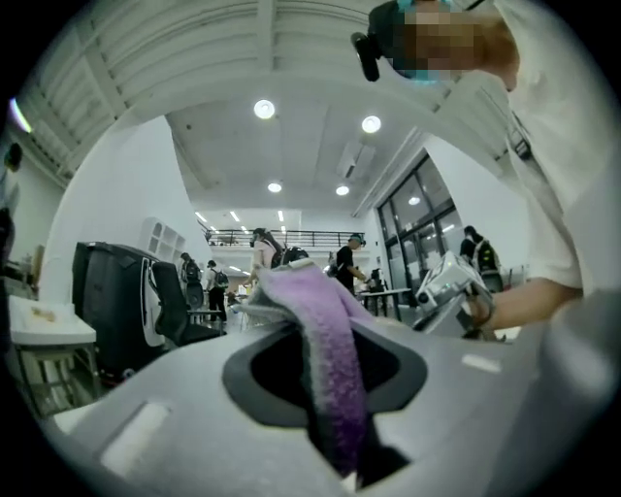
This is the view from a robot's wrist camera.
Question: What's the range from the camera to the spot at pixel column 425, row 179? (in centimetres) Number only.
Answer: 376.3

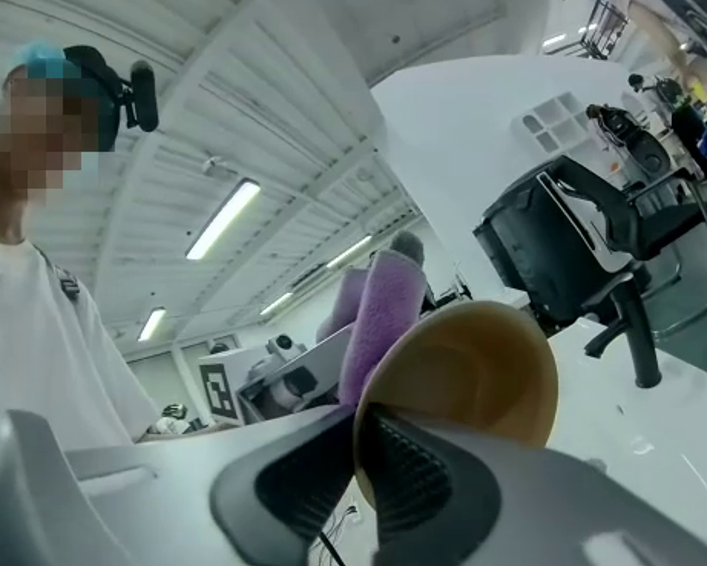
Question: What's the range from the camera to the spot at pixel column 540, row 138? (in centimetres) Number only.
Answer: 189.8

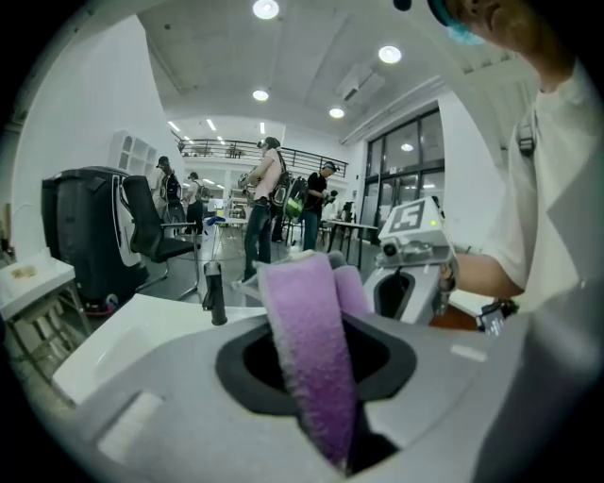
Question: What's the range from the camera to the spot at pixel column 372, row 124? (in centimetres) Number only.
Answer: 421.9

